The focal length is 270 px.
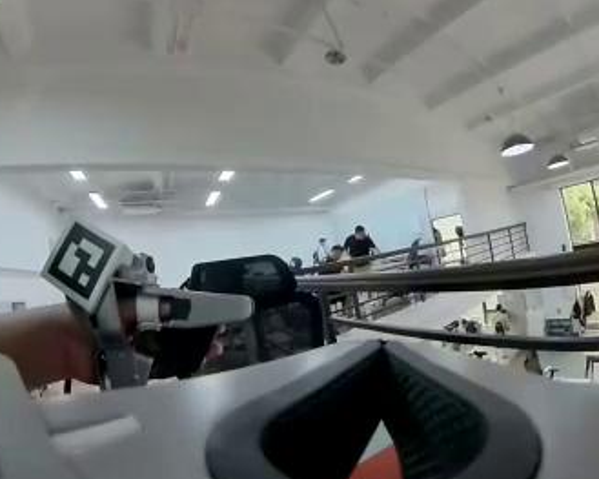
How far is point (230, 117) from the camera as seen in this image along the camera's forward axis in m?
2.857

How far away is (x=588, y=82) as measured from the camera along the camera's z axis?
2346 mm

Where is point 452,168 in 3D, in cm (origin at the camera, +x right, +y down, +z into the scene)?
(274.4, -129.1, 434.4)

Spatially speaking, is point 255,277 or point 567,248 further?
point 567,248

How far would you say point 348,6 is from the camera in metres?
2.351

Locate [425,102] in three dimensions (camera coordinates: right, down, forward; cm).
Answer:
(217.9, -250.5, 423.0)

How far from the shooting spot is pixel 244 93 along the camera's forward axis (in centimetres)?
295.7

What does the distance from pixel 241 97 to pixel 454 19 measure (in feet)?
8.677

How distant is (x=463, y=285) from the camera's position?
69.8cm

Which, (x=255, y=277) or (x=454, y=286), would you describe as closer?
(x=454, y=286)

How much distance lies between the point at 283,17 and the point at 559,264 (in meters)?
3.304

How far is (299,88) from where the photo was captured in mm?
3280

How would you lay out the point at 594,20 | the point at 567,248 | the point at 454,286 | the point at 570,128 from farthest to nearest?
the point at 567,248
the point at 570,128
the point at 594,20
the point at 454,286

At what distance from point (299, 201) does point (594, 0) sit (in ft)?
18.654

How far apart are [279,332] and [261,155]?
7.807 ft

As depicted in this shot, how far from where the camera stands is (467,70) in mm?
3276

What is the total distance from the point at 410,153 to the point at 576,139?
145.72 inches

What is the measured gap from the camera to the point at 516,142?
2834mm

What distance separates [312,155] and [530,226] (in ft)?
17.524

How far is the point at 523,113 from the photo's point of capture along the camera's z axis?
372.9 centimetres

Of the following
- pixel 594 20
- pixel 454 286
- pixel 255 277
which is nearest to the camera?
pixel 454 286

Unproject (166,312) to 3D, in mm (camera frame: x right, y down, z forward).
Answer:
(-121, 65, 251)

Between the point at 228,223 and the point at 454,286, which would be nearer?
the point at 454,286
